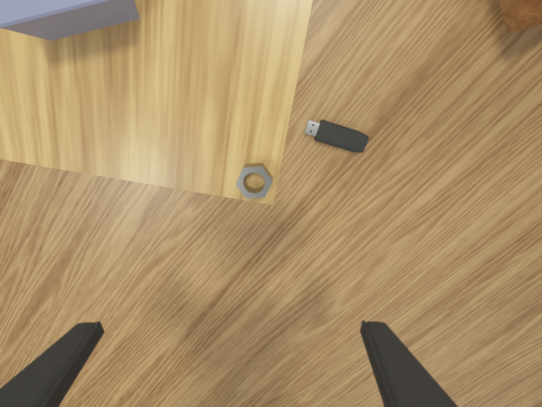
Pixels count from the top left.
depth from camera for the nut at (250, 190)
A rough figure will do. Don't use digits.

seven inches

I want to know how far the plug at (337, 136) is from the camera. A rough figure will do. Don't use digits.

six inches

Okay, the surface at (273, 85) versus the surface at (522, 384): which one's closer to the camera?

the surface at (273, 85)

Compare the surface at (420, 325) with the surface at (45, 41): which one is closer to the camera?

the surface at (45, 41)

